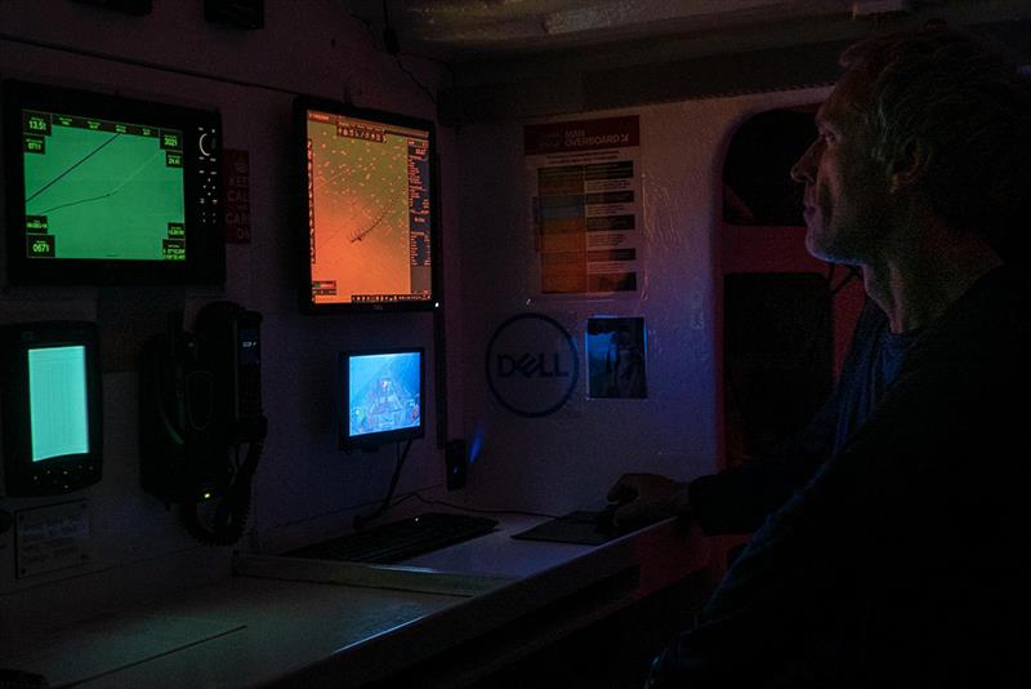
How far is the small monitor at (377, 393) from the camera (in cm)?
281.6
